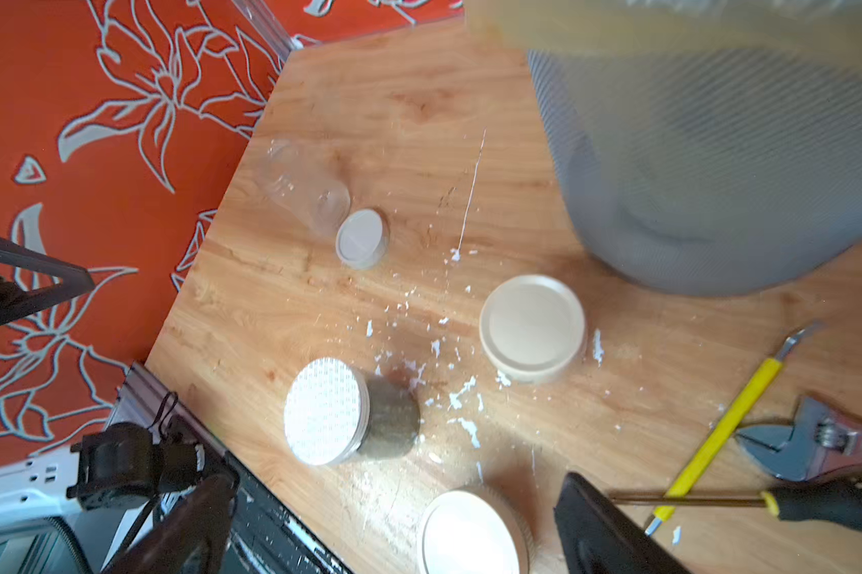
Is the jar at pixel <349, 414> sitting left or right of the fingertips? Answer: left
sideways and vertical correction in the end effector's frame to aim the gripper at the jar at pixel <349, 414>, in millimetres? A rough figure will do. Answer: left 40 mm; down 120 mm
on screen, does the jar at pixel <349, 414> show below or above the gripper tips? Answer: above
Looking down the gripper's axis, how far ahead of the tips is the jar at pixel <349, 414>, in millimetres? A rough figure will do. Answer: 152 mm
